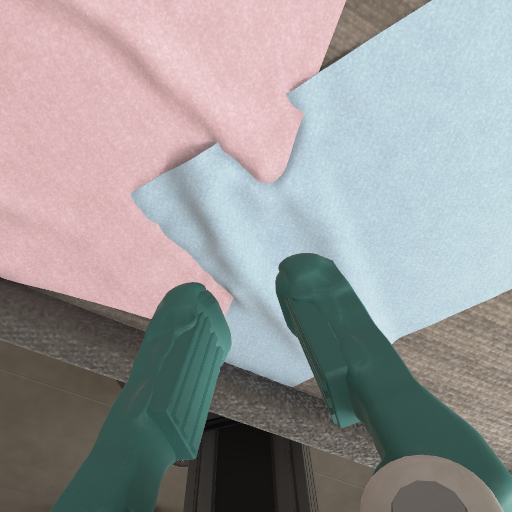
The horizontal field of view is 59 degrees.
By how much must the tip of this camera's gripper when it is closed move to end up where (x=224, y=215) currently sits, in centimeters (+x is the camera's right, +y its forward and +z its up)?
(-2.6, 25.6, 4.7)

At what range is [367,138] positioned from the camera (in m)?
0.363

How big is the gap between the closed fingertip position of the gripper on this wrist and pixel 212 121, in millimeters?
254

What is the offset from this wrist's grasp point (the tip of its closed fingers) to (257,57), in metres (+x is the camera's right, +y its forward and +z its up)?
(0.002, 0.209, 0.160)

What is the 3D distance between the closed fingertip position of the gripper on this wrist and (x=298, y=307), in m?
0.023

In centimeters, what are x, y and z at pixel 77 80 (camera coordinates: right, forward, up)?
(-13.4, 33.6, 13.2)

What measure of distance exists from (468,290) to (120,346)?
0.345 m

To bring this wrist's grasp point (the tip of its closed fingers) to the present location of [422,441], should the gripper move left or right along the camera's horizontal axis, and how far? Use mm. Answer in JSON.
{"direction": "right", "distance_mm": 26}

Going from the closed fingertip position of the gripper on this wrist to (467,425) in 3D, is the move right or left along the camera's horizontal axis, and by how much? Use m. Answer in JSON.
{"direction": "right", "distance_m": 0.033}

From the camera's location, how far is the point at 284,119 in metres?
0.351

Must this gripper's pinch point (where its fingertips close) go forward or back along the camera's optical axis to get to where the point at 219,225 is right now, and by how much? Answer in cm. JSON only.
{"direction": "forward", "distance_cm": 25.7}

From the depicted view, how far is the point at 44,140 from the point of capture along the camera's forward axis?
1.175 feet

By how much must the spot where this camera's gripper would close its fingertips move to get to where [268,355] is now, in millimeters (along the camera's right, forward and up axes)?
(14, 358, -94)

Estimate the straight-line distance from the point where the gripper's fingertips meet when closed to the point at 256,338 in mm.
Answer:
353

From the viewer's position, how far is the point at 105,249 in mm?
407

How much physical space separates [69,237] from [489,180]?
372mm

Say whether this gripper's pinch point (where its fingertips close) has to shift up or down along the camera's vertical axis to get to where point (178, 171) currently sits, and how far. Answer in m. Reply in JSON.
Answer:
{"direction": "up", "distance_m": 0.081}

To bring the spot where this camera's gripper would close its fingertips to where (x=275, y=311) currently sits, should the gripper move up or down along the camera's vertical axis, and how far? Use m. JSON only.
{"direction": "down", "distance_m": 0.041}

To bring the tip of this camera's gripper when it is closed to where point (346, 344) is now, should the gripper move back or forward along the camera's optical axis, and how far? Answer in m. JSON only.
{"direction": "back", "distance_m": 0.035}

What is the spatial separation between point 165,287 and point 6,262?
0.145 meters
